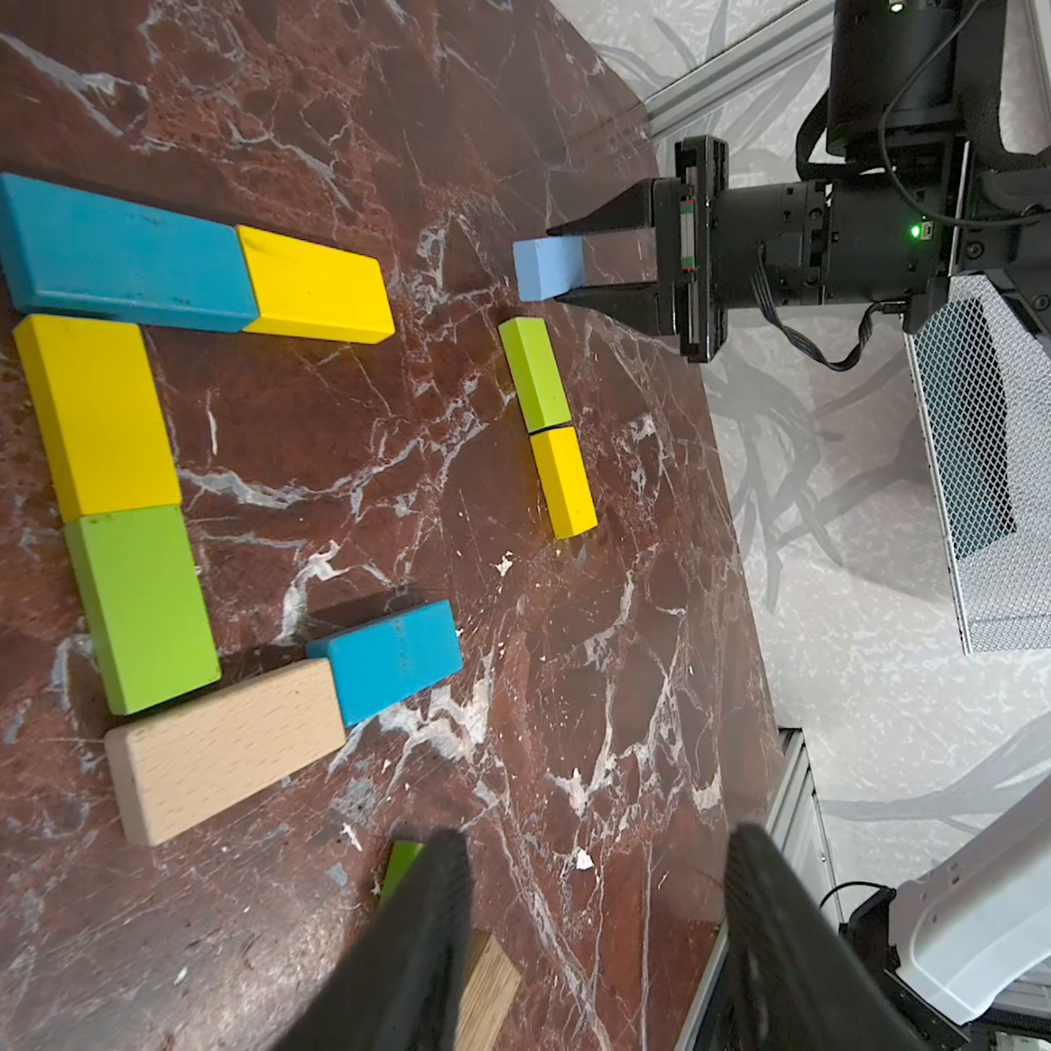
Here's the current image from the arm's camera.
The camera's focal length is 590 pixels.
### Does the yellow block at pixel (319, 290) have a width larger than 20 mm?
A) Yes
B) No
A

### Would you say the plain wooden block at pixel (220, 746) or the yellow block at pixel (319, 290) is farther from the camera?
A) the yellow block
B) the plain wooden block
A

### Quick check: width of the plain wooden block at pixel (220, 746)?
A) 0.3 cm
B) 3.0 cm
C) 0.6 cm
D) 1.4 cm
B

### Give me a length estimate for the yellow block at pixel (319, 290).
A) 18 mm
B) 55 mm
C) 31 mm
B

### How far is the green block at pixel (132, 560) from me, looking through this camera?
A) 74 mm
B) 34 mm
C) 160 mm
C

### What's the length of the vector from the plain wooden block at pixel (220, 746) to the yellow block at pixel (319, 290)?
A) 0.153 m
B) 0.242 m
A

